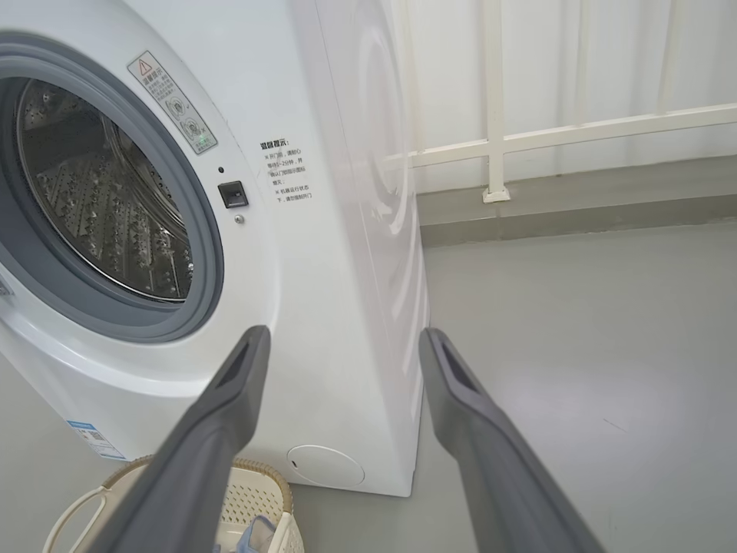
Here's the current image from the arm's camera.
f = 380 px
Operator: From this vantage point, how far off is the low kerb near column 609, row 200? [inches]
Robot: Approximately 38.0in.
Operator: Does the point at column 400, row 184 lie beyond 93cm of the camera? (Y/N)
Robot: N.
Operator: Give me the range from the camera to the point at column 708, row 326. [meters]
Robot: Approximately 0.670m.
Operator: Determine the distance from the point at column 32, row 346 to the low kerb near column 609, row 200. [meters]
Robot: Approximately 1.195m.
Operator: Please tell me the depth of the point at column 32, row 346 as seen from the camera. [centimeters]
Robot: Approximately 45.7cm.
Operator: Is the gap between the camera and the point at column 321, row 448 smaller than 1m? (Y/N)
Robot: Y.
